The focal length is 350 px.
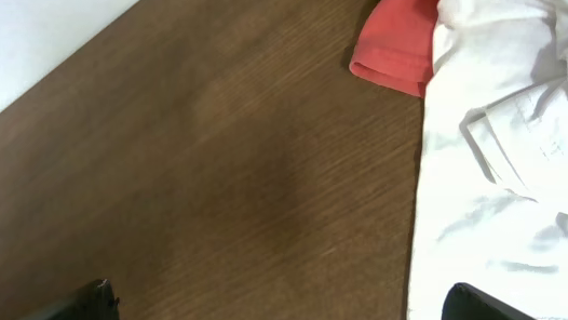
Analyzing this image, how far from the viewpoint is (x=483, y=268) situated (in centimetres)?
17.3

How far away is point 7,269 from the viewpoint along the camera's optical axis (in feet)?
0.927

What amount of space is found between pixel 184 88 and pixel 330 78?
11.2cm

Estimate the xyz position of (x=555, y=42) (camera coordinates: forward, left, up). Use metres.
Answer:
(0.171, -0.131, 0.057)

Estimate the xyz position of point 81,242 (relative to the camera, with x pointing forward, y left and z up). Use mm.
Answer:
(264, 155, -63)

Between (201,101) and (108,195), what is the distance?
102 millimetres

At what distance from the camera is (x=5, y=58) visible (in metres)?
0.298

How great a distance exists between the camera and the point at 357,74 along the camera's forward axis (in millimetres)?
218

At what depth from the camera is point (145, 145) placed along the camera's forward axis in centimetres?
26.4

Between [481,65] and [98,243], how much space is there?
0.908 ft

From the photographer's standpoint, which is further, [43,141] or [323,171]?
[43,141]

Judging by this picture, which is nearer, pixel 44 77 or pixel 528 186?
pixel 528 186

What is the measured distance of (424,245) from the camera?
0.184m

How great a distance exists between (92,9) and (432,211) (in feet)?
1.012

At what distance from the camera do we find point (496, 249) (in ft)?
0.568

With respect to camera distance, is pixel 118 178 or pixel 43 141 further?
pixel 43 141

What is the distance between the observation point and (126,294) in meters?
0.240
